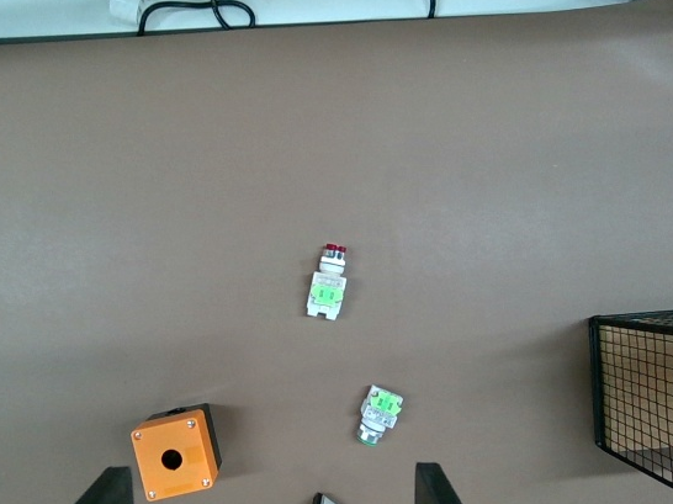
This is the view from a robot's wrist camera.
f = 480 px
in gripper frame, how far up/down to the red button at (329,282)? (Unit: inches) up: 1.7in
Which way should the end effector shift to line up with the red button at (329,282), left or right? right
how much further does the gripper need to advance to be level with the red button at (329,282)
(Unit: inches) 14.8in
